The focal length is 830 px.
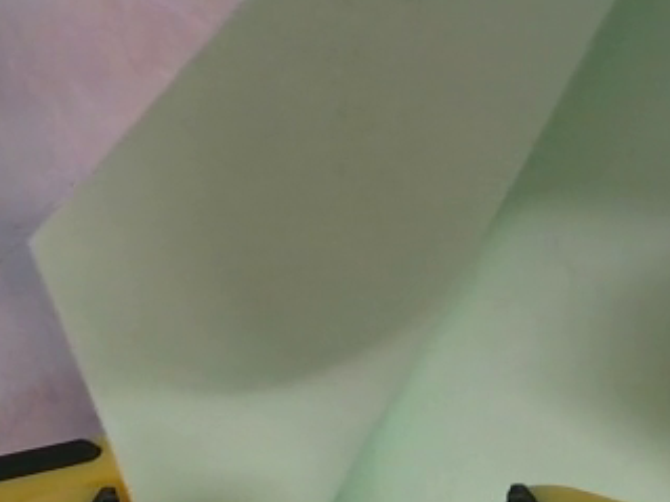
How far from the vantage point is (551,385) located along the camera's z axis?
112 millimetres

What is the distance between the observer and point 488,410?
4.76 inches

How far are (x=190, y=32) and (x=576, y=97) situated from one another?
0.065m

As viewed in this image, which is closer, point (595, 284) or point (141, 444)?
point (595, 284)

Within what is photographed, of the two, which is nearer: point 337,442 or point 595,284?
point 595,284

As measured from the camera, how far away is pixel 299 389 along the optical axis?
0.395 ft

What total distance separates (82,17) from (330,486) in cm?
9.4

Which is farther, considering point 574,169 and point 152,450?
point 152,450

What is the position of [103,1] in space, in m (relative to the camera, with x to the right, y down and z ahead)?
(-0.041, -0.044, 0.143)

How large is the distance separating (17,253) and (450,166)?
0.131m

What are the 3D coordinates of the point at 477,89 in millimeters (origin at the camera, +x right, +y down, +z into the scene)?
(17, -20, 100)

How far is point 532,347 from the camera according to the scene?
11.2cm

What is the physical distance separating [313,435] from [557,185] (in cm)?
5.3

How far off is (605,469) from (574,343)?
0.018 meters

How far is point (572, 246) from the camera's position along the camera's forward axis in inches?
4.06

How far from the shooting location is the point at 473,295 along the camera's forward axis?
4.53 inches

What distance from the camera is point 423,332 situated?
0.384ft

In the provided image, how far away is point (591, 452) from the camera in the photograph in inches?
4.43

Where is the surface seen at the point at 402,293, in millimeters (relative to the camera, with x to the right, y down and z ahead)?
(9, 6, 113)

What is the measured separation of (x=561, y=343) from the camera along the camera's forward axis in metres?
0.109
